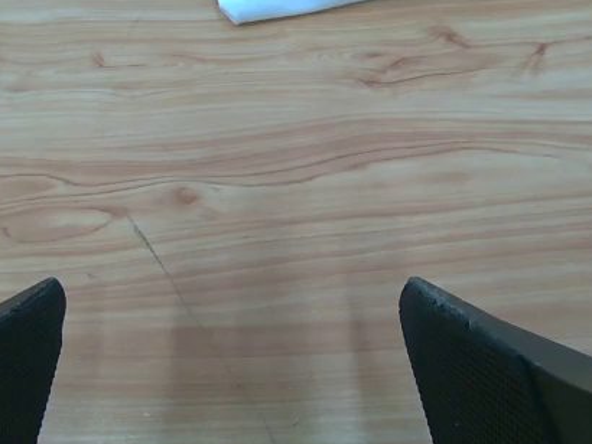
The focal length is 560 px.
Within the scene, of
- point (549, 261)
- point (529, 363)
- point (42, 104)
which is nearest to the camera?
point (529, 363)

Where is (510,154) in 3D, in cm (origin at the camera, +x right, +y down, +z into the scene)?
(8.6, -2.7, 23.7)

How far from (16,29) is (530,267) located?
0.821 feet

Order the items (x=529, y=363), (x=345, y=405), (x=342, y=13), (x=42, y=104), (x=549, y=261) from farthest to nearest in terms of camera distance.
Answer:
1. (x=342, y=13)
2. (x=42, y=104)
3. (x=549, y=261)
4. (x=345, y=405)
5. (x=529, y=363)

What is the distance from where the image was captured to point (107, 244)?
213 millimetres

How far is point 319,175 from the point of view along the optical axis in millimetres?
229

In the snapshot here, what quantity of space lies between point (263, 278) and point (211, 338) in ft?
0.096

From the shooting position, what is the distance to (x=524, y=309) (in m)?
0.210

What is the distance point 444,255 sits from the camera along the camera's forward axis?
21.7 cm

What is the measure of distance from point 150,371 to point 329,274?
74 millimetres

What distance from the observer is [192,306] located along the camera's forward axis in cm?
20.4

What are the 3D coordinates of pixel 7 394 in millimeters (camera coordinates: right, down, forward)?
(-59, 35, 108)

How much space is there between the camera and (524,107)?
24.7cm

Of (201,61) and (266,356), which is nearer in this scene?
(266,356)

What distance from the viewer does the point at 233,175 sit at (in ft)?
0.748

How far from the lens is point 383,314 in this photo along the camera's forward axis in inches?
8.13

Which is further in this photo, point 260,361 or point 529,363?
point 260,361

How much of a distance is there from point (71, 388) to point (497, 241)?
0.166 metres

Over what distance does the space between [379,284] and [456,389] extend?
0.094m

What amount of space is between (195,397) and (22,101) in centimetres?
15.3

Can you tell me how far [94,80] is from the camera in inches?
9.68

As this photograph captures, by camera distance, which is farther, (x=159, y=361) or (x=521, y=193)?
(x=521, y=193)

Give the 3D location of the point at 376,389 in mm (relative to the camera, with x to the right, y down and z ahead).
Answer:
(27, 58, 195)
